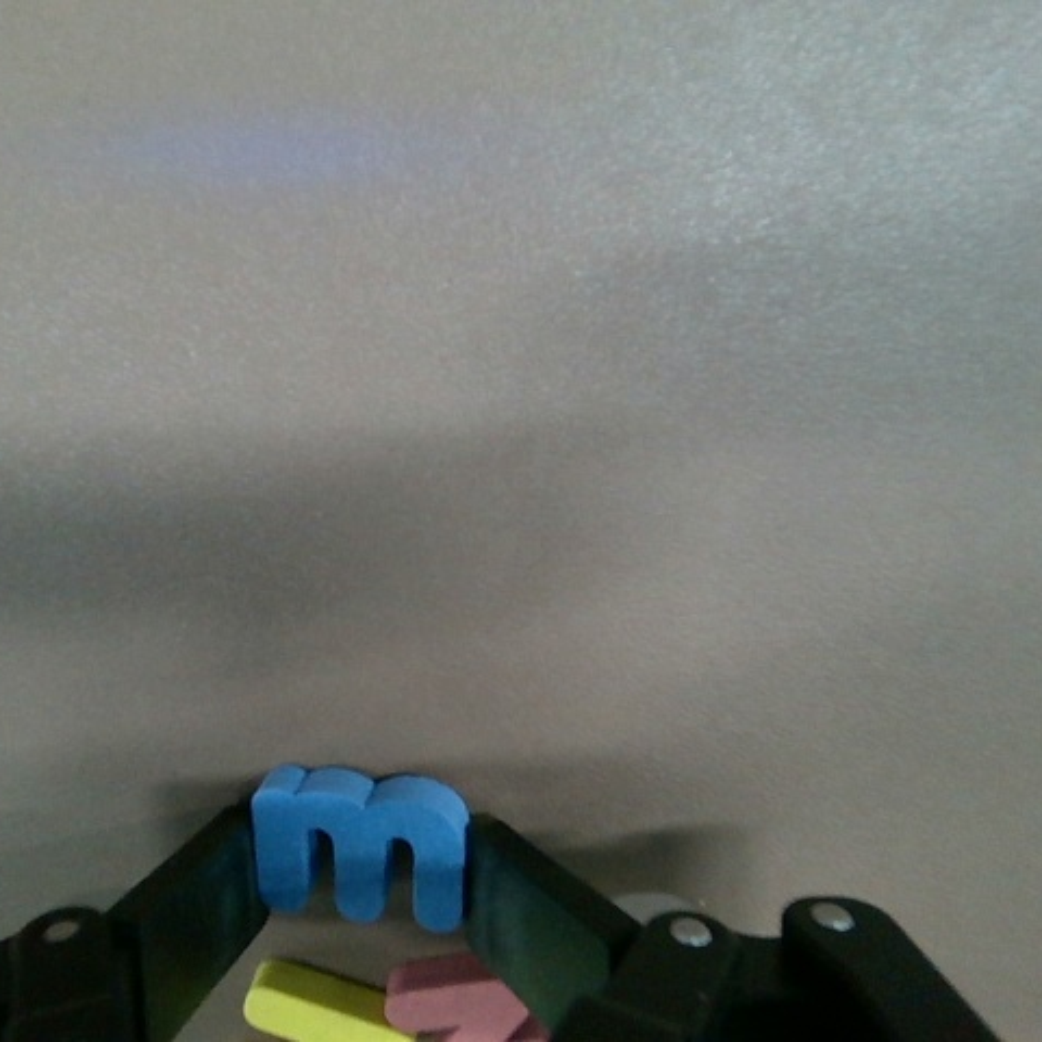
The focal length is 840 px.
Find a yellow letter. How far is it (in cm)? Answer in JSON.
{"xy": [322, 1004], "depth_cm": 15.0}
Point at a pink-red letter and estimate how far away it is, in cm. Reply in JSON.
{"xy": [459, 999], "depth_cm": 14.7}
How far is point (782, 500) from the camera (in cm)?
13.1
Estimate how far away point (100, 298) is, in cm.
13.4
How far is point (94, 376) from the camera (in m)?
0.137
